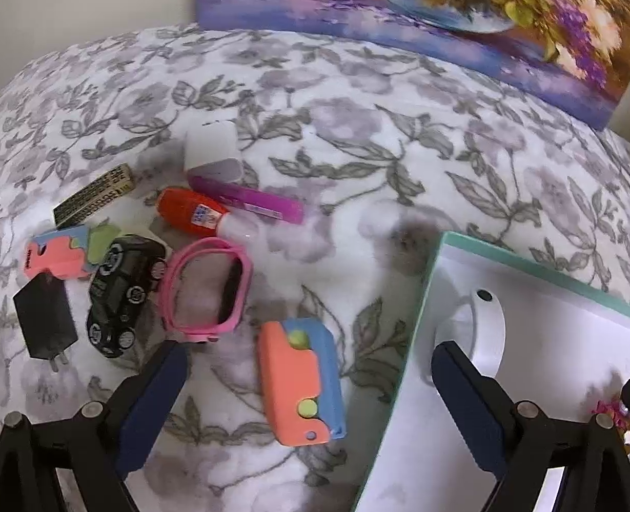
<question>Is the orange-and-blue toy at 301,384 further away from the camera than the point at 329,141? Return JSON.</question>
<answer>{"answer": false}</answer>
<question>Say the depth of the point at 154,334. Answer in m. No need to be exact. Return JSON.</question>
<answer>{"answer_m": 0.18}</answer>
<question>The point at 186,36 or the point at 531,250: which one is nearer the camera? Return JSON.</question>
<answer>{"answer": "point at 531,250"}</answer>
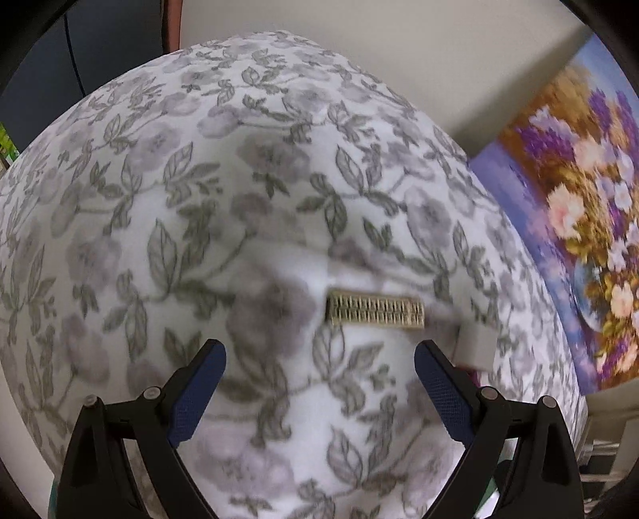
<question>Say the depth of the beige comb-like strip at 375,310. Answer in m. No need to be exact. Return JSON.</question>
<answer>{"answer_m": 0.17}</answer>
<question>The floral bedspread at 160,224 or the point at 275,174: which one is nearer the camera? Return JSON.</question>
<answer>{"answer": "floral bedspread at 160,224"}</answer>
